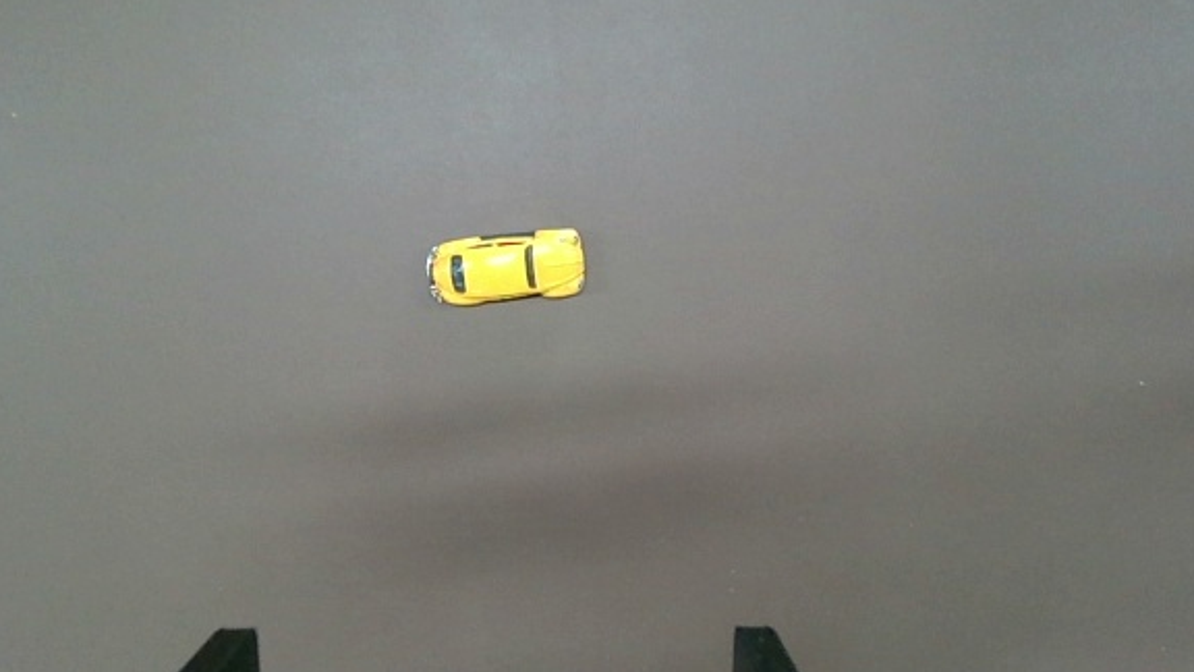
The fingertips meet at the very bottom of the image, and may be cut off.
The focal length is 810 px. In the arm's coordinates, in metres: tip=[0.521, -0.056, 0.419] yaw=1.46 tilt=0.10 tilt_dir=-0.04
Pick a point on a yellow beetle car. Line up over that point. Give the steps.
Yellow beetle car: pixel (531, 264)
Where the gripper would land: (531, 314)
Error right in the image ≈ 0.002 m
Error up in the image ≈ 0.037 m
Image right, in the arm's axes = (cos(yaw), sin(yaw)) = (cos(1.46), sin(1.46)) = (0.111, 0.994)
Image up, in the arm's axes = (-sin(yaw), cos(yaw)) = (-0.994, 0.111)
Move = error right × image right + error up × image up = 0.002 × (0.111, 0.994) + 0.037 × (-0.994, 0.111) = (-0.037, 0.006) m
Target = tip + move = (0.521, -0.056) + (-0.037, 0.006) = (0.484, -0.050) m
Distance to move = √((-0.037)² + 0.006²) = 0.037 m
Lined up before moving (within 0.02 m)? 0.037 ≥ 0.02, so no
